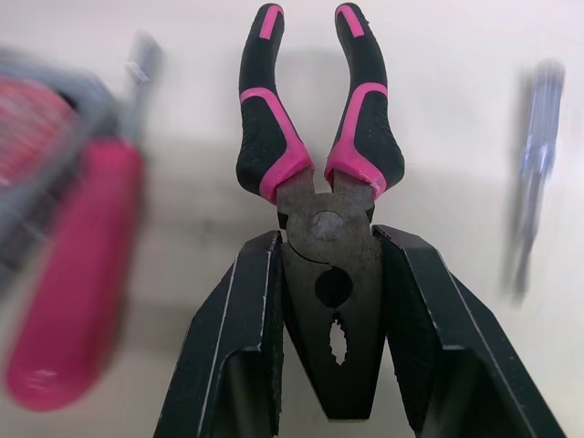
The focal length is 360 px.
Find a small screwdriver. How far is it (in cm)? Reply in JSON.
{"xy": [64, 347], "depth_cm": 9.4}
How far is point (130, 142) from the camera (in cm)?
14.3
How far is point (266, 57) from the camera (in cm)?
12.4
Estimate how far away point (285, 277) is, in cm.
8.1
